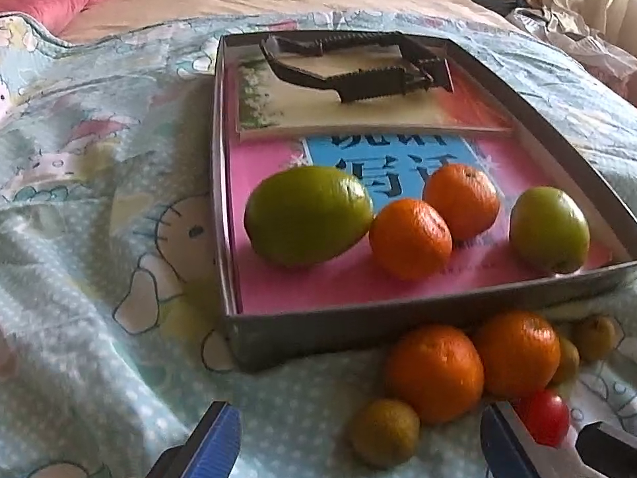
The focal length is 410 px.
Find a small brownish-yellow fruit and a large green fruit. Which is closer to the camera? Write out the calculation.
Small brownish-yellow fruit: at (384, 430), depth ≈ 13.7 cm
Large green fruit: at (303, 215), depth ≈ 15.8 cm
Compare the depths: 13.7 < 15.8
Closer: small brownish-yellow fruit
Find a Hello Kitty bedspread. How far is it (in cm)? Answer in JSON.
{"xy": [28, 292], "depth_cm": 14.1}
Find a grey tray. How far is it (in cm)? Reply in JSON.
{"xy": [259, 340], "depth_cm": 14.2}
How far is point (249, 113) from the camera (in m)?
0.245
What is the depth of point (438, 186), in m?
0.192
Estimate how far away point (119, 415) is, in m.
0.108
